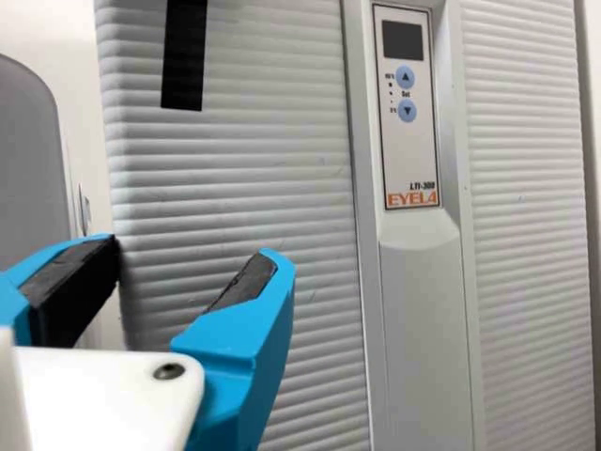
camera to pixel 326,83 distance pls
roughly 210 millimeters

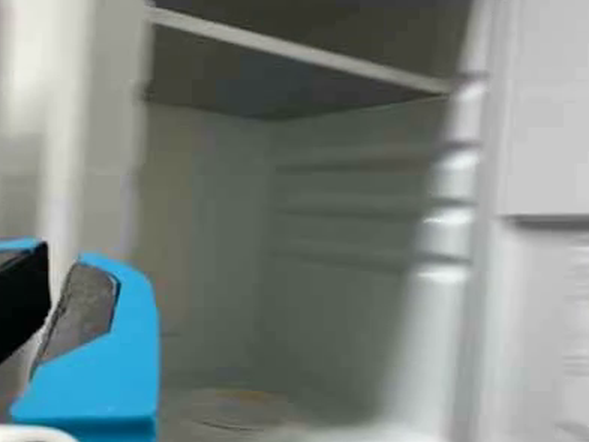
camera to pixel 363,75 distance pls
roughly 362 millimeters

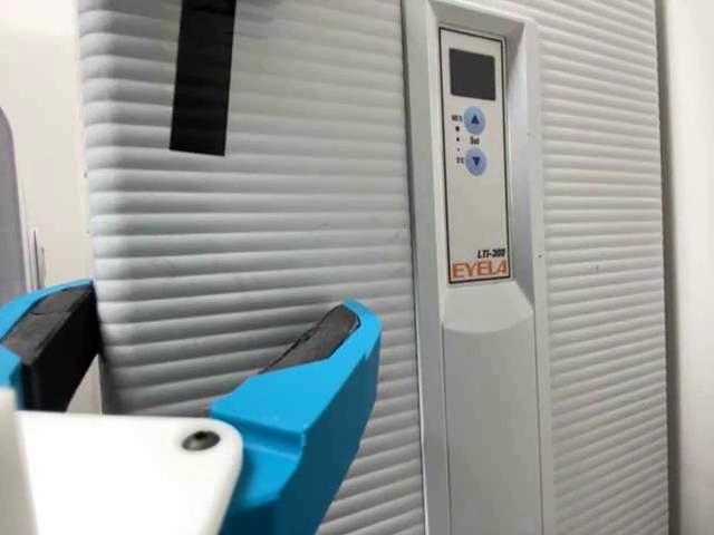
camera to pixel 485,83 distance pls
roughly 220 millimeters

